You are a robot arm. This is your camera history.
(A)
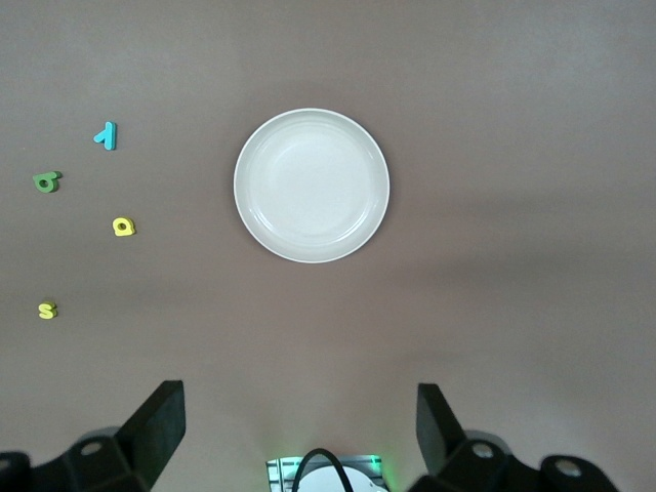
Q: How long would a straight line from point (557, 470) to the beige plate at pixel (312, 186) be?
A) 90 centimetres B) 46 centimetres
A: B)
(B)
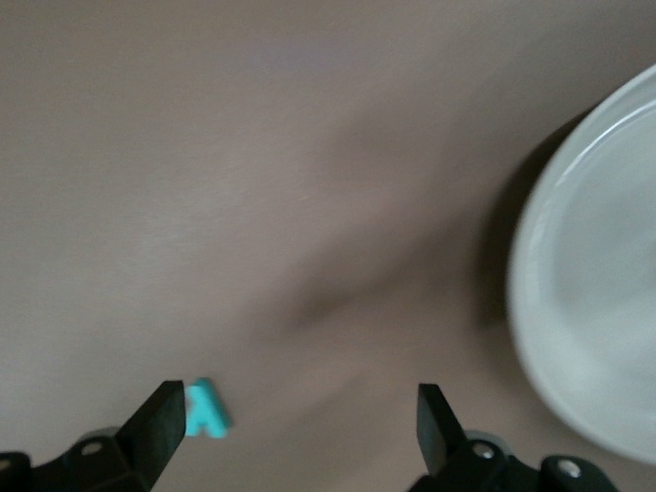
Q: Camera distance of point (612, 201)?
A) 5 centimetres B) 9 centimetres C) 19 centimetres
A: C)
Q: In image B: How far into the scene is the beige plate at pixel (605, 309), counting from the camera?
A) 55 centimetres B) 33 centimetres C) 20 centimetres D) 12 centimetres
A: C)
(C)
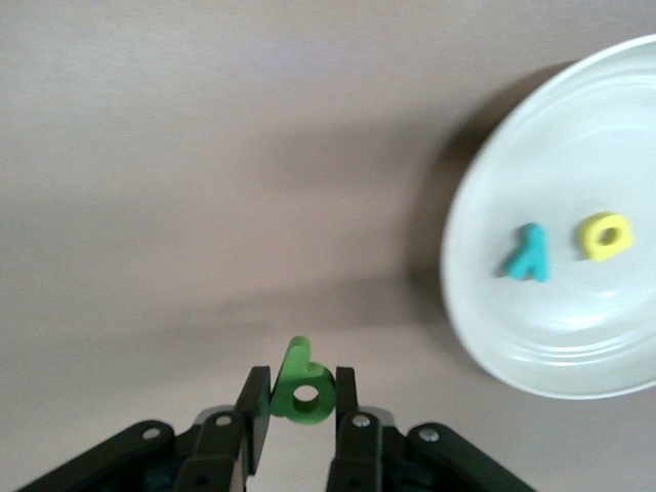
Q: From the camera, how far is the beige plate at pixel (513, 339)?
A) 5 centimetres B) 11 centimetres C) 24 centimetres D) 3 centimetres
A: C)
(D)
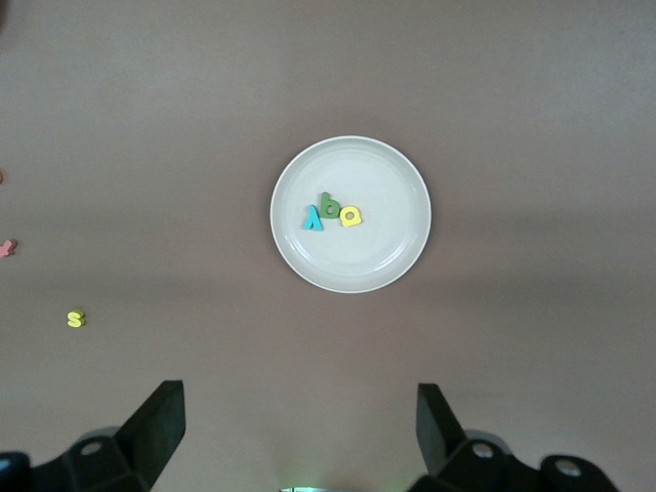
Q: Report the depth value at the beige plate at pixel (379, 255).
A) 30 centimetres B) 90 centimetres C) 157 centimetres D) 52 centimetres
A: D)
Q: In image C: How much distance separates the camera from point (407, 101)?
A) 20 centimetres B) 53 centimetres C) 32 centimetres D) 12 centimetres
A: A)
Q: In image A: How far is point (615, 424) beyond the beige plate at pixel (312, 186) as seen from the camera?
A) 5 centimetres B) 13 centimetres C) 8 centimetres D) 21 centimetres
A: B)
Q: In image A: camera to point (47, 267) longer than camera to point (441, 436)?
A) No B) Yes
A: B)
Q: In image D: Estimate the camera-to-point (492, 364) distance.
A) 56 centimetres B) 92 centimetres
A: A)
